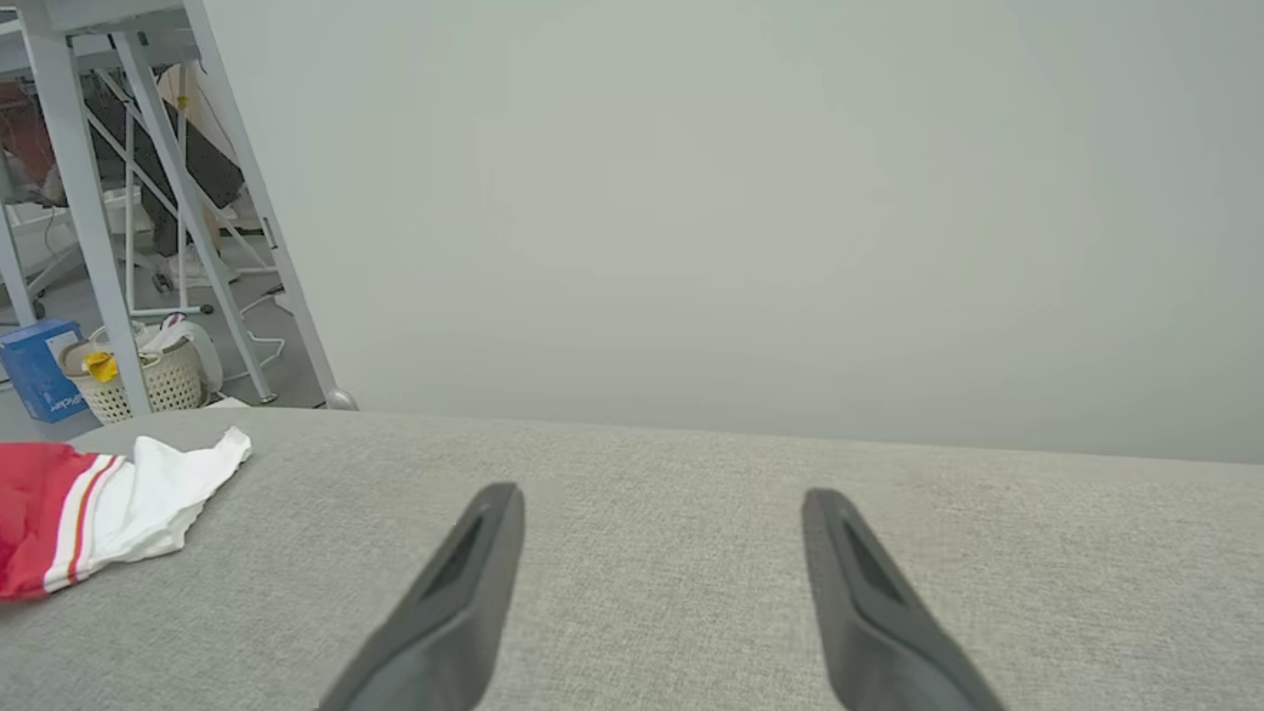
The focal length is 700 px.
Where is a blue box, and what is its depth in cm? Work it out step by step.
Pixel: (32, 346)
Endpoints: (31, 325), (66, 416)
Size in pixels = √((66 − 31)² + (416 − 325)²) = 97 px
Real size ≈ 18.8 cm
Distance from the camera = focal length × real size / size in pixels = 700 × 18.8 / 97 = 135.7 cm
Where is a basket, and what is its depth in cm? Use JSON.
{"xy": [172, 371], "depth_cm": 129.7}
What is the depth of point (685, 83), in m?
0.499
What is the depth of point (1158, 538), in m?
0.290
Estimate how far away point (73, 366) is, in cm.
129.4
